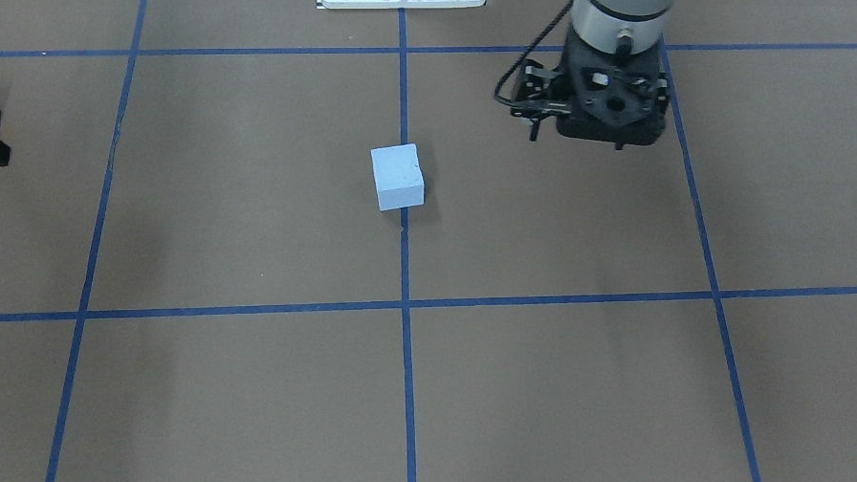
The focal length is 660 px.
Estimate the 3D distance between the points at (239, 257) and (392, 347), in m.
0.23
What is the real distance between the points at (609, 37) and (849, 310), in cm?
57.6
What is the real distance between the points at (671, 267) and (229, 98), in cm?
65.8
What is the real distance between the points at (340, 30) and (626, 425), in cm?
68.9
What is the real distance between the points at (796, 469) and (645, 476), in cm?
18.2
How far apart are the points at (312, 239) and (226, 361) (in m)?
0.18
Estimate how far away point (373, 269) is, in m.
0.85
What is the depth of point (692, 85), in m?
1.00
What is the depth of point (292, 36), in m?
1.00
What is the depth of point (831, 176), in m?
0.94
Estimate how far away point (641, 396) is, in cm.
80.2
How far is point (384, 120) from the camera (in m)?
0.94
